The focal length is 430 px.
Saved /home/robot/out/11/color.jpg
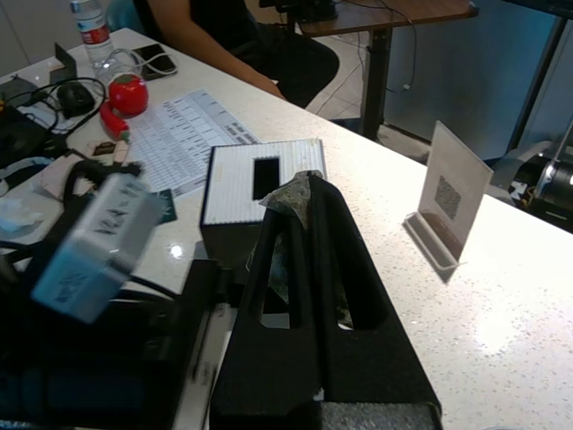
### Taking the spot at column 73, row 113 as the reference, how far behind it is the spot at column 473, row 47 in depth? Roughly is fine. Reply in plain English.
In this image, the spot at column 473, row 47 is behind the spot at column 73, row 113 by roughly 798 mm.

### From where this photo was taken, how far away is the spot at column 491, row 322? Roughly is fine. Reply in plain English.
Looking through the camera, the spot at column 491, row 322 is about 505 mm away.

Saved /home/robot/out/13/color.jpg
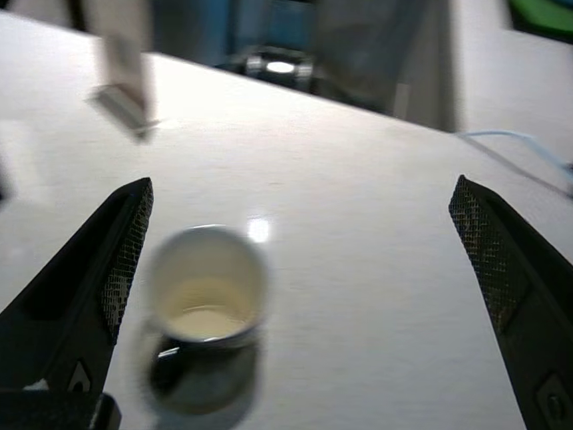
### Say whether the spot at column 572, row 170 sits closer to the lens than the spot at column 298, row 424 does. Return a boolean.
false

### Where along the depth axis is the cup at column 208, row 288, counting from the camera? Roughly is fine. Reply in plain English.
The image puts the cup at column 208, row 288 at a depth of 333 mm.

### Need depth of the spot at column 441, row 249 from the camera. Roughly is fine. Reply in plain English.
The distance between the lens and the spot at column 441, row 249 is 471 mm.

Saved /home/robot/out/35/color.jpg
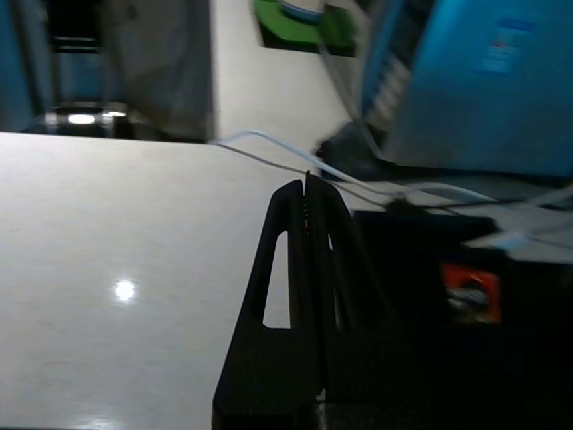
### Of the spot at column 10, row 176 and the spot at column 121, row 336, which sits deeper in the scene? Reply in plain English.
Of the spot at column 10, row 176 and the spot at column 121, row 336, the more distant from the viewpoint is the spot at column 10, row 176.

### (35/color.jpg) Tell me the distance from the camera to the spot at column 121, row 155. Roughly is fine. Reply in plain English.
The spot at column 121, row 155 has a depth from the camera of 577 mm.

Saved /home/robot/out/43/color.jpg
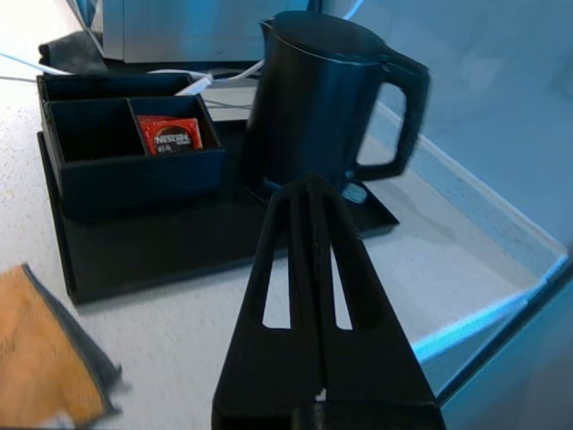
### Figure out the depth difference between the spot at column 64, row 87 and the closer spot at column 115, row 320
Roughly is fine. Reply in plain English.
The additional distance from the camera to the spot at column 64, row 87, beyond the spot at column 115, row 320, is 83 mm.

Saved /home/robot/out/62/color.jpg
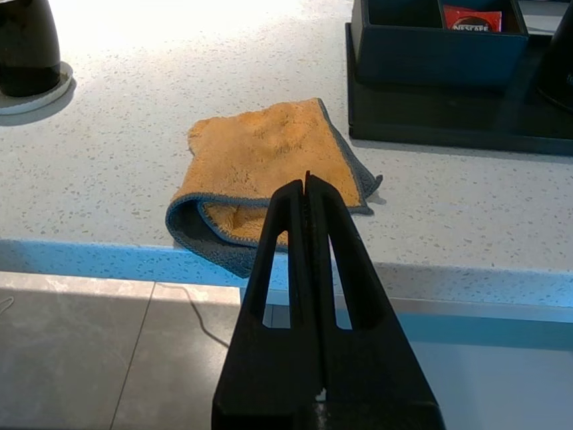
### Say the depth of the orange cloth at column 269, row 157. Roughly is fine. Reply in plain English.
Measured from the camera, the orange cloth at column 269, row 157 is 329 mm away.

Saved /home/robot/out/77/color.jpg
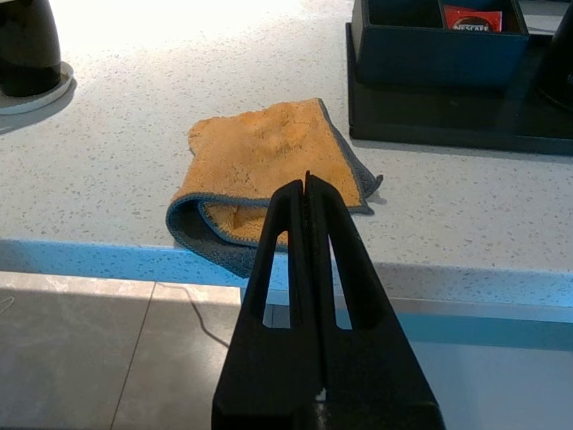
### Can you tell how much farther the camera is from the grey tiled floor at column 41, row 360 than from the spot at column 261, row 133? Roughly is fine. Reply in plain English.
The grey tiled floor at column 41, row 360 sits deeper in the scene than the spot at column 261, row 133, by 776 mm.

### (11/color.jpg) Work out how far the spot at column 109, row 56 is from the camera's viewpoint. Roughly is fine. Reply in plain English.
The spot at column 109, row 56 sits 993 mm from the camera.

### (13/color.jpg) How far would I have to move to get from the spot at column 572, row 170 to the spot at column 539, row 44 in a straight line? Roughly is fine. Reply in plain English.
Between the spot at column 572, row 170 and the spot at column 539, row 44, the distance is 393 mm.

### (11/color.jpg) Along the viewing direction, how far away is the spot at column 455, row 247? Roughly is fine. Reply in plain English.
The camera sees the spot at column 455, row 247 at a depth of 554 mm.

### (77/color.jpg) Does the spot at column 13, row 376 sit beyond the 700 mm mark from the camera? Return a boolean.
true

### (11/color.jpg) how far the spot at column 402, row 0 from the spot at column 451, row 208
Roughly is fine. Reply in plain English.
As the crow flies, the spot at column 402, row 0 to the spot at column 451, row 208 is 1020 mm.

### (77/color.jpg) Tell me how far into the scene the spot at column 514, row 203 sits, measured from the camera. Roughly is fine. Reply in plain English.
The image puts the spot at column 514, row 203 at a depth of 336 mm.

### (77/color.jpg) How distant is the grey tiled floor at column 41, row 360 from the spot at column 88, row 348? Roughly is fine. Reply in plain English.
The estimated distance from the grey tiled floor at column 41, row 360 to the spot at column 88, row 348 is 124 mm.

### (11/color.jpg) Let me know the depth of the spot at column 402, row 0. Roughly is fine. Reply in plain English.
Seen from the camera, the spot at column 402, row 0 lies at a depth of 1311 mm.

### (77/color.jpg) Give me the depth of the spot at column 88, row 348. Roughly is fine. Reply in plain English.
The spot at column 88, row 348 lies at roughly 1150 mm from the camera.

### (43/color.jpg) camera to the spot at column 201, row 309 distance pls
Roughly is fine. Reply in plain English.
Measured from the camera, the spot at column 201, row 309 is 366 mm away.

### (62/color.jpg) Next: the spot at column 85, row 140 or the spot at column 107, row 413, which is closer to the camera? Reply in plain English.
Of the spot at column 107, row 413 and the spot at column 85, row 140, the one nearer the lens is the spot at column 85, row 140.

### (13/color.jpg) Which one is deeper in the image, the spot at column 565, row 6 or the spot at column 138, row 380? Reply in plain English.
In terms of distance to the camera, between the spot at column 138, row 380 and the spot at column 565, row 6 the larger belongs to the spot at column 565, row 6.

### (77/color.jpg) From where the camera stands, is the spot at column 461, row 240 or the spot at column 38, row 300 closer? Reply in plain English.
Of the spot at column 38, row 300 and the spot at column 461, row 240, the one nearer the lens is the spot at column 461, row 240.

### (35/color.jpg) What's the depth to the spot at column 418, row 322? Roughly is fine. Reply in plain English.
The camera sees the spot at column 418, row 322 at a depth of 388 mm.

